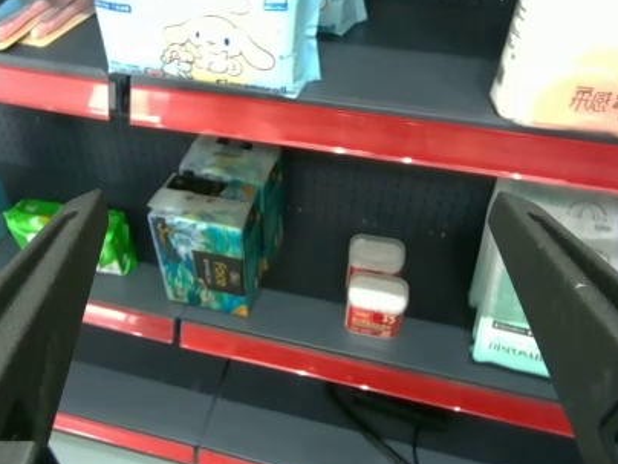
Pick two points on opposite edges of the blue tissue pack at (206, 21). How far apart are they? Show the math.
Actual size ≈ 20.5 cm
Endpoints: (96, 12), (316, 31)
Apparent size = sqrt((316 - 96)^2 + (31 - 12)^2) = 221 px
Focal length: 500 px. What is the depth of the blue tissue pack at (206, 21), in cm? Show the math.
Depth = focal length * actual size / apparent size = 500 * 20.5 / 221 = 46.4 cm
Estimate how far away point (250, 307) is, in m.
0.762
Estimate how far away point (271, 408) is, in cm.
102.2
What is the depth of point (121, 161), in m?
0.927
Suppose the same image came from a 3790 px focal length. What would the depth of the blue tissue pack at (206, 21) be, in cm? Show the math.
Depth = focal length * actual size / apparent size = 3790 * 20.5 / 221 = 351.6 cm
